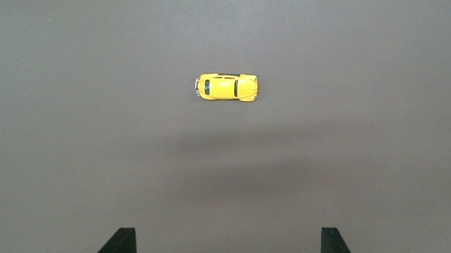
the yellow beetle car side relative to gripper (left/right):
left
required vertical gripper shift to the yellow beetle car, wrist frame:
up by 7.7 cm
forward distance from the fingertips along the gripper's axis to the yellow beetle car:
38.8 cm
